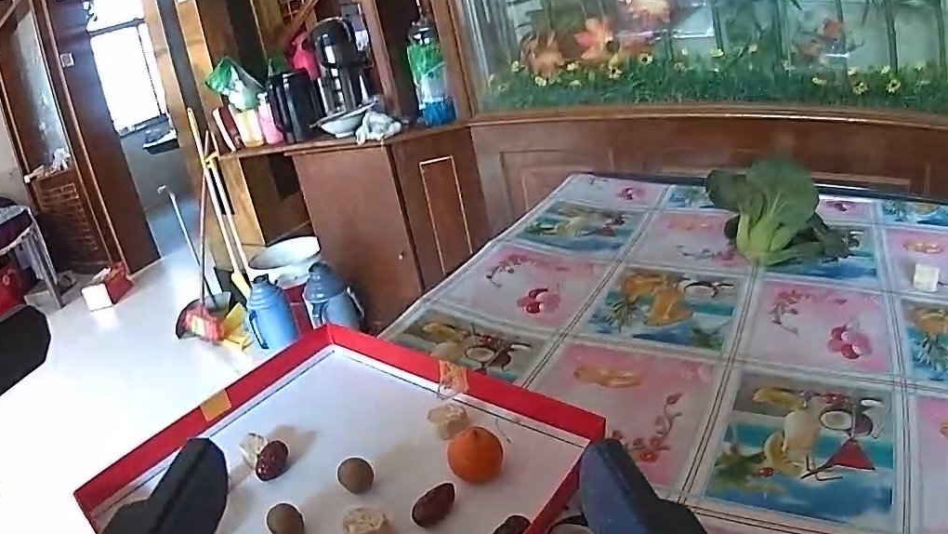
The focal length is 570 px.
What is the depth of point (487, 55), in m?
1.537
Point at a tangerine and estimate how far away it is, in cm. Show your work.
Location: (474, 454)
Opposite edges: (475, 426), (475, 484)
Size in pixels = 484 - 426 = 58 px
Physical size ≈ 3.5 cm
Distance from the camera = focal length × physical size / size in pixels = 570 × 3.5 / 58 = 34.4 cm
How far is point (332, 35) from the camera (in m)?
1.830
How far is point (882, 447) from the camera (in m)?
0.257
